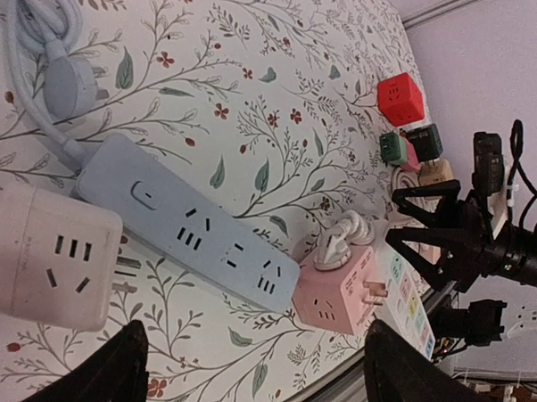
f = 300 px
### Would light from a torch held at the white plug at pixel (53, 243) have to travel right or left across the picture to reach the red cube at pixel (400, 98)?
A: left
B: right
B: right

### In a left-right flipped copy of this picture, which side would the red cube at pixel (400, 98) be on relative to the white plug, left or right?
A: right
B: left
B: left

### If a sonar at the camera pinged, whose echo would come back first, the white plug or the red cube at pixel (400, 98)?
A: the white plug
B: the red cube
A: the white plug

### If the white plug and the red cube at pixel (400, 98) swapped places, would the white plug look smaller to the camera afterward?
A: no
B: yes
B: yes

